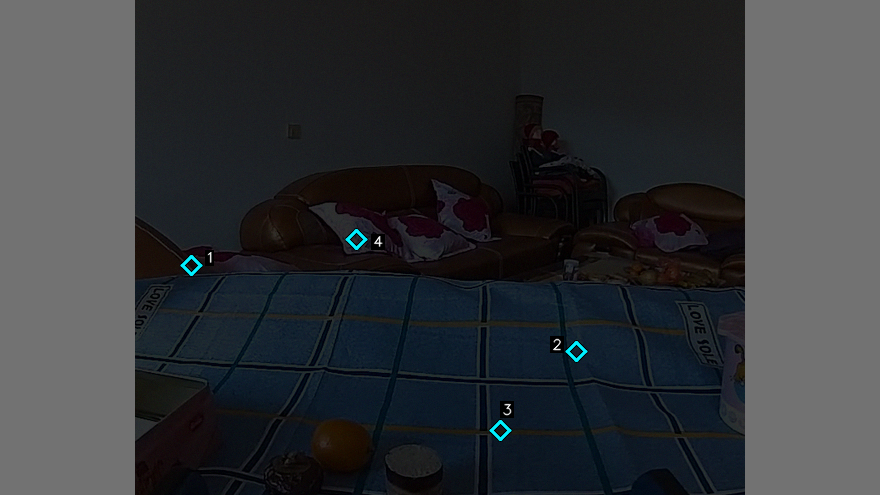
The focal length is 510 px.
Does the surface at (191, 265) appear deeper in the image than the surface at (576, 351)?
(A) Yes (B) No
(A) Yes

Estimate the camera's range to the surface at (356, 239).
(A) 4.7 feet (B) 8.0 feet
(B) 8.0 feet

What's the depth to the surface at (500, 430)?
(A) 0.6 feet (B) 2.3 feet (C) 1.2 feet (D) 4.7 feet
(C) 1.2 feet

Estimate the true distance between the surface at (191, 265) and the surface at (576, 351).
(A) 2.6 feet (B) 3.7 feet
(B) 3.7 feet

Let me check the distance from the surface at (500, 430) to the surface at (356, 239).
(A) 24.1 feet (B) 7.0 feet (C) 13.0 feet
(B) 7.0 feet

